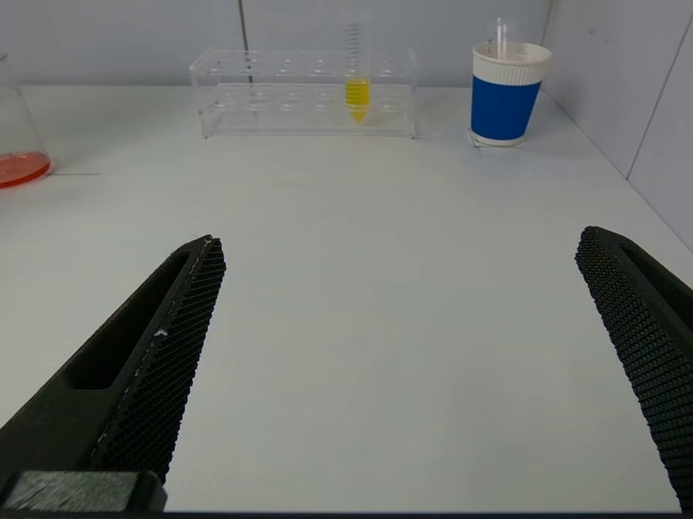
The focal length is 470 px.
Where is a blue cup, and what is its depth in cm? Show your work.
Location: (510, 74)
Edge pixels: (509, 144), (512, 41)
Size in pixels = sqrt((512 - 509)^2 + (144 - 41)^2) = 103 px
Real size ≈ 10.7 cm
Depth = focal length * real size / size in pixels = 470 * 10.7 / 103 = 48.8 cm
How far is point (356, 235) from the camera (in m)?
0.374
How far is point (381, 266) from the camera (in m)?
0.343
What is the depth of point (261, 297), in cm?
31.6
